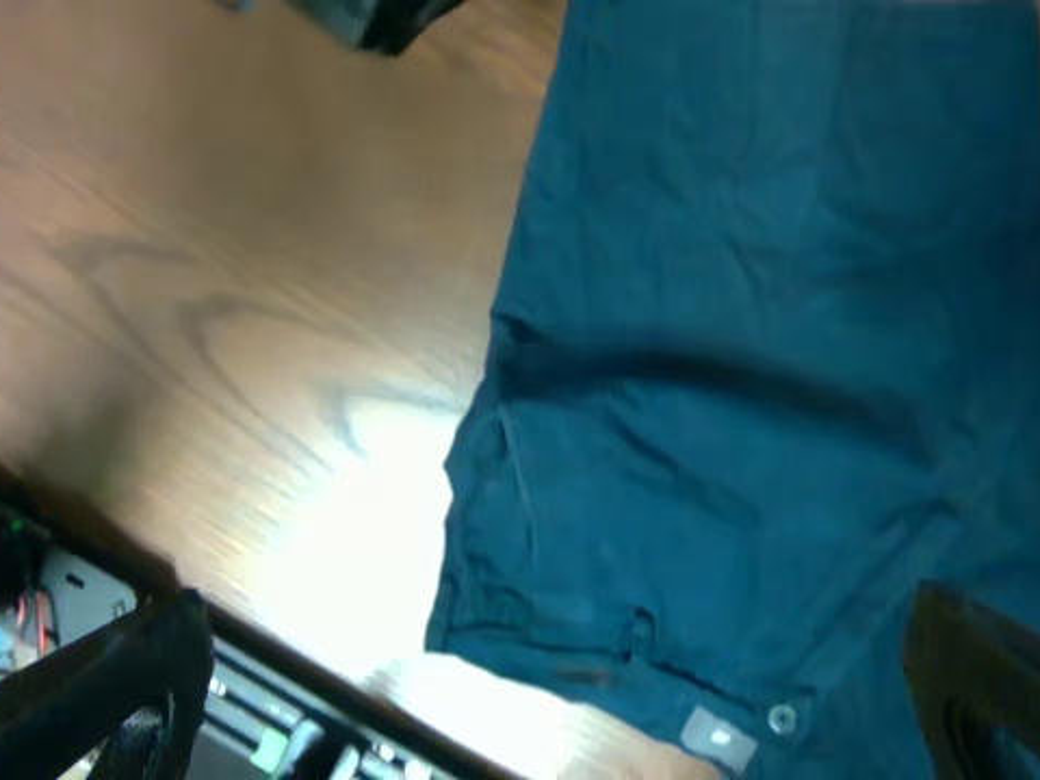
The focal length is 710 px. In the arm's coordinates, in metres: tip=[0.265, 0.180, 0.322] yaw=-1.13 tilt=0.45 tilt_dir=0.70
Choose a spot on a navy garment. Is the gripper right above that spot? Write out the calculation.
Navy garment: at (774, 371)
Where the gripper would land: (619, 456)
Gap right in the image ≈ 0.086 m
Gap up in the image ≈ 0.046 m
Image right, in the arm's axes = (cos(yaw), sin(yaw)) = (cos(-1.13), sin(-1.13)) = (0.427, -0.904)
Image up, in the arm's axes = (-sin(yaw), cos(yaw)) = (0.904, 0.427)
Move = gap right × image right + gap up × image up = 0.086 × (0.427, -0.904) + 0.046 × (0.904, 0.427) = (0.078, -0.058) m
New position = tip + move = (0.265, 0.180) + (0.078, -0.058) = (0.343, 0.122) m
Length of the move = √(0.078² + (-0.058)²) = 0.097 m
Lined up (within 0.02 m)? 0.097 ≥ 0.02, so no
